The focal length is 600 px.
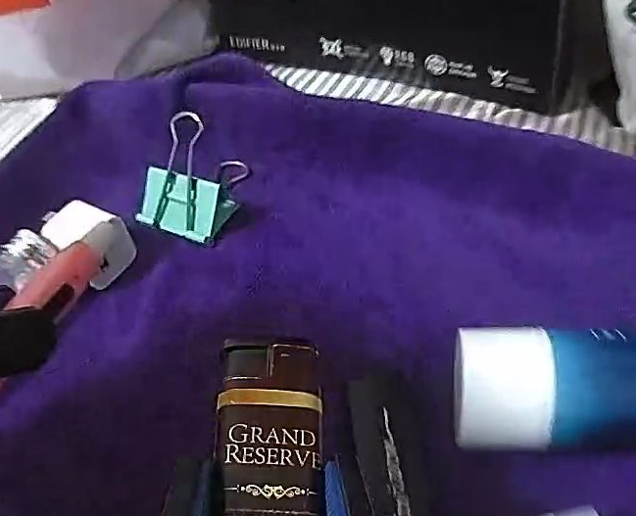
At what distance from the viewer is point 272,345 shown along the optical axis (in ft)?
0.434

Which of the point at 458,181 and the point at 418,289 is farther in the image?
the point at 458,181

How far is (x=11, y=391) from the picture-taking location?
21.5cm

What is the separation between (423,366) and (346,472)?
0.320 feet

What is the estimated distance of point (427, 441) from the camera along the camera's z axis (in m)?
0.183

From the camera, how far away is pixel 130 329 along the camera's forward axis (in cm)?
23.0

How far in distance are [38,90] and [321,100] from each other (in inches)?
9.25

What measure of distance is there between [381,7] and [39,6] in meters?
0.195

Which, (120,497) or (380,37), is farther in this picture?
(380,37)

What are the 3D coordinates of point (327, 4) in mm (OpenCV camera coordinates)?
(7, -142, 317)

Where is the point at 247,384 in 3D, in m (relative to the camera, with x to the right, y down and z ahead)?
(-0.015, 0.027, 0.126)

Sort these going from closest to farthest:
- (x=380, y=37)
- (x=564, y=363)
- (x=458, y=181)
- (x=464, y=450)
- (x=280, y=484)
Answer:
(x=280, y=484)
(x=564, y=363)
(x=464, y=450)
(x=458, y=181)
(x=380, y=37)

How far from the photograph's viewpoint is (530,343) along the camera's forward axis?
16.3cm

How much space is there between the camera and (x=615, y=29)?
251 millimetres

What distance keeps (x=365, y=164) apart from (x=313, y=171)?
0.083 feet

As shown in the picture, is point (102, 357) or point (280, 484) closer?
point (280, 484)

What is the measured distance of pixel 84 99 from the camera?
30.9 centimetres

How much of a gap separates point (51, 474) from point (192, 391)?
60 mm

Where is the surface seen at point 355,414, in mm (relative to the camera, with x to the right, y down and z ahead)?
(12, 48, 182)

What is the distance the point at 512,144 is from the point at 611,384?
11.3 cm

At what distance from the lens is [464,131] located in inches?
9.49

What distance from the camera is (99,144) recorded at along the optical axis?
304mm

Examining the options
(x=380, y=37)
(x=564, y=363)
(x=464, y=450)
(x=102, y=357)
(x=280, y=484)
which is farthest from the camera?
(x=380, y=37)
